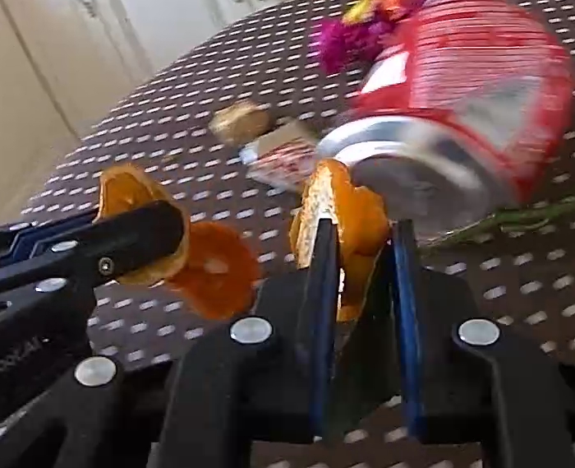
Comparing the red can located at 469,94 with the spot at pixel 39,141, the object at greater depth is the spot at pixel 39,141.
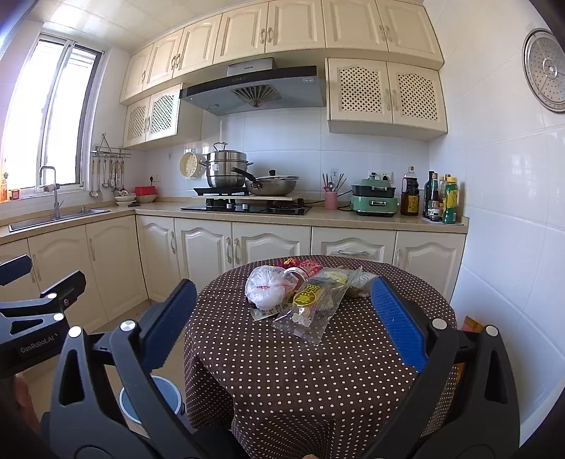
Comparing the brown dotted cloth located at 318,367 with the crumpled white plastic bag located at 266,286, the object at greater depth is the crumpled white plastic bag.
